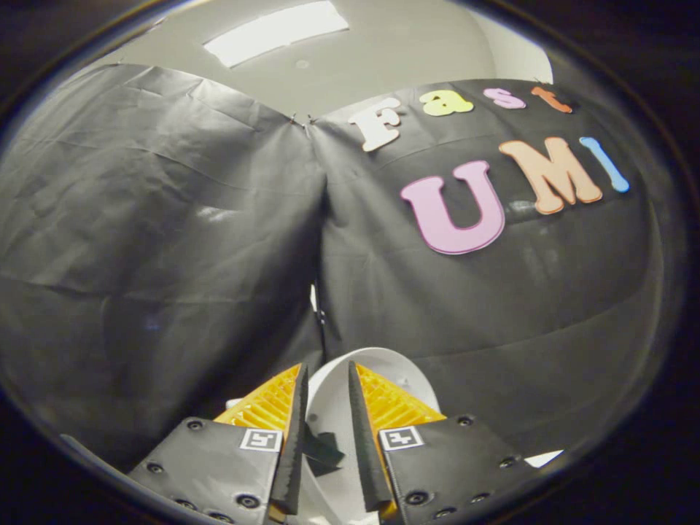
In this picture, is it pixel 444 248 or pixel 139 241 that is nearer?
pixel 139 241

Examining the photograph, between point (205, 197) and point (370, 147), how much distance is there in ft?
2.33

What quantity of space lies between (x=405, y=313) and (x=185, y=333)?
58.2 cm

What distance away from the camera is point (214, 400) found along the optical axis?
32.5 centimetres

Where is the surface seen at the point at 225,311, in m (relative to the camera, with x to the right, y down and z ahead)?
(-0.246, 0.111, 0.419)

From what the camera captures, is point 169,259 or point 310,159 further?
point 310,159

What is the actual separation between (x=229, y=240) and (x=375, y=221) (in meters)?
0.50

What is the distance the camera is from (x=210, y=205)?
0.49 metres

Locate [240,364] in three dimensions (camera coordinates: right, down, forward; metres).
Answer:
(-0.223, 0.242, 0.413)

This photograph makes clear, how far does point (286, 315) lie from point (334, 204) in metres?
0.54

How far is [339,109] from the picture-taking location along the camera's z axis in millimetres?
1064

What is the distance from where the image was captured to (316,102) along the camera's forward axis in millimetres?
1085

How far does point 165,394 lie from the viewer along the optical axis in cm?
24.3

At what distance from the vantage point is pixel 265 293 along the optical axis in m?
0.54

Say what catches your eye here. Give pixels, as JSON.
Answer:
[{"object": "white toilet lid", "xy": [329, 408]}, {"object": "flat rectangular light panel", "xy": [275, 30]}, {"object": "plain pale ceiling", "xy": [370, 65]}]

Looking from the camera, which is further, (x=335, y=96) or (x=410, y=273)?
(x=335, y=96)

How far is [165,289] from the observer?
32.5cm

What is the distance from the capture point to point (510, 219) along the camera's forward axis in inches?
23.40
